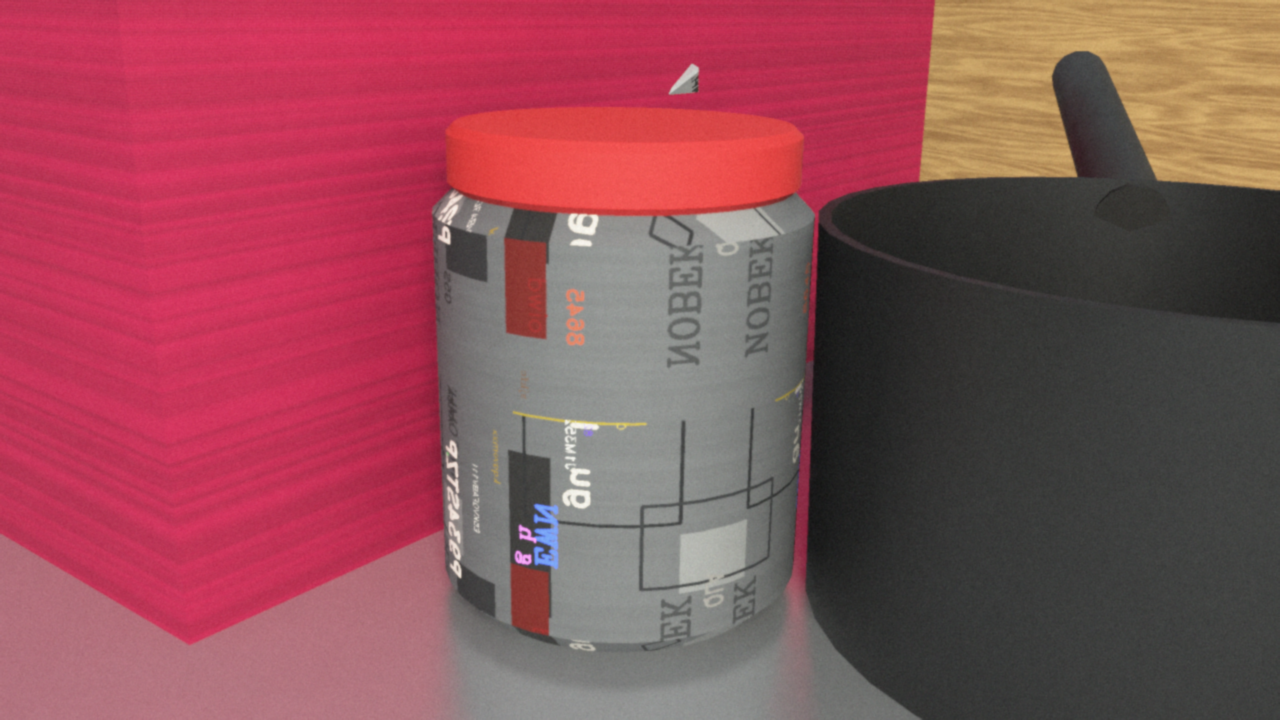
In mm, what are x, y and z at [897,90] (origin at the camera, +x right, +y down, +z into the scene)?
(111, -116, 500)

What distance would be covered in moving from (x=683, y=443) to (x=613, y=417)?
0.65 inches

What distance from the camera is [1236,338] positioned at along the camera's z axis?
0.19 metres

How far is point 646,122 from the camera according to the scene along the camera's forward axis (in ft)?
0.89

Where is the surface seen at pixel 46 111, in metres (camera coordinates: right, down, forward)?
(-0.128, -0.054, 0.251)

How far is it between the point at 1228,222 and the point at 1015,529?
0.552ft

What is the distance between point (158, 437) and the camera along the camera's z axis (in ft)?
0.83

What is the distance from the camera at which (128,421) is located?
260 mm

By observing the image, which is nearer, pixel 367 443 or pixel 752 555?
pixel 752 555

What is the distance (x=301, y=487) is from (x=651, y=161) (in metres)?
0.12

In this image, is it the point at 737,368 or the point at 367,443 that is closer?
the point at 737,368

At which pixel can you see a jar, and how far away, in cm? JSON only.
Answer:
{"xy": [621, 369], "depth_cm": 24.0}

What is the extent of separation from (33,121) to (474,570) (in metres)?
0.14

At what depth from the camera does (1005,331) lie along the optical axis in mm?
209

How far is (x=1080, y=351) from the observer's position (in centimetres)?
20.1

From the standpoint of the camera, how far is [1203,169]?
31.42 inches

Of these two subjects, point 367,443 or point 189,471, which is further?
point 367,443

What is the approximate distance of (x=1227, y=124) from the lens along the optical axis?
30.71 inches
